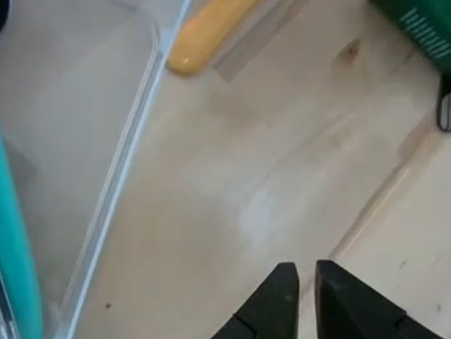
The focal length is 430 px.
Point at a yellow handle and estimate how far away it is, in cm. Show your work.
Position in the image: (204, 32)
Opposite edges: (212, 2), (237, 23)
Size in pixels = √((237 − 212)² + (23 − 2)²) = 33 px
Actual size ≈ 1.6 cm
Distance = focal length × actual size ÷ size in pixels = 430 × 1.6 ÷ 33 = 20.8 cm
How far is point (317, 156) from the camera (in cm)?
23.9
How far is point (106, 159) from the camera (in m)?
0.205
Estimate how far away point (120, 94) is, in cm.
20.6
